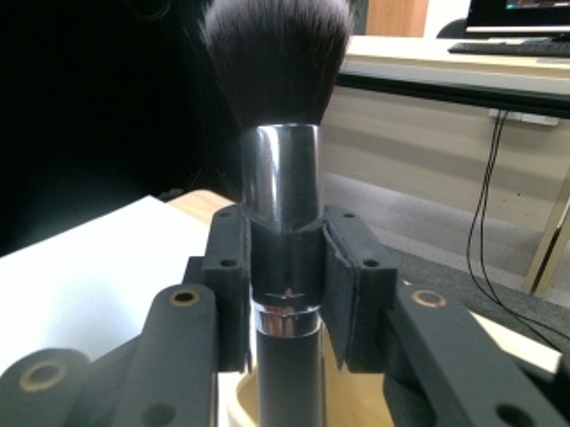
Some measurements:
Operator: The makeup brush near [278, 150] nearer to the lens than the surface at [89, 68]?
Options: No | Yes
Robot: Yes
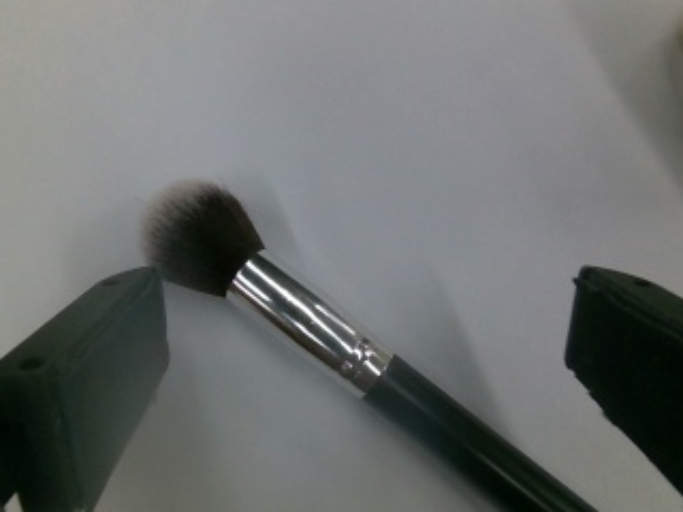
Operator: The brush near [302, 321] nearer to the lens than the surface at [259, 220]?
Options: Yes | No
Robot: Yes
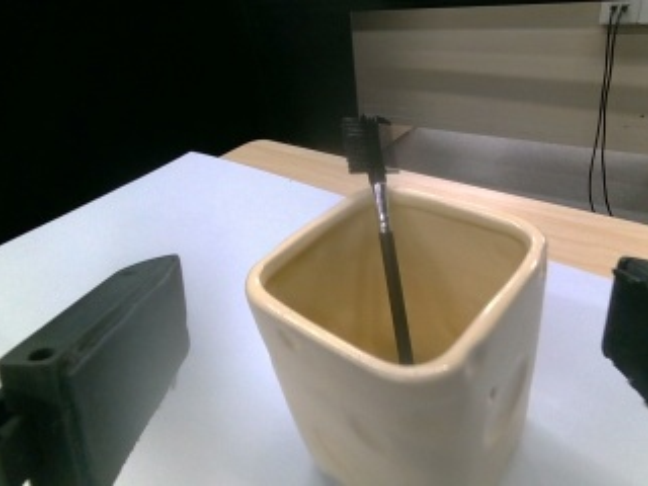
Operator: The surface at [507, 88] nearer to the lens than the cup near [412, 403]?
Options: No | Yes
Robot: No
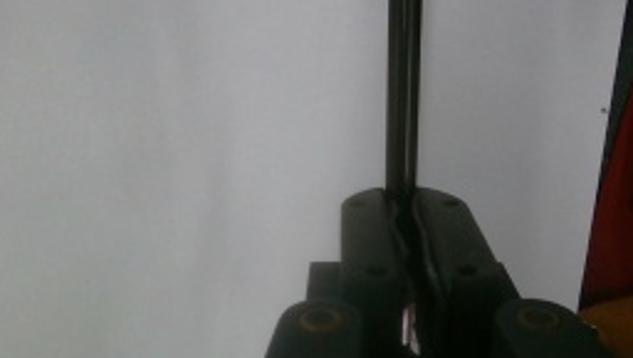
Operator: The surface at [468, 139] nearer to the lens than the thin black stick near [401, 53]?
Options: Yes | No
Robot: No
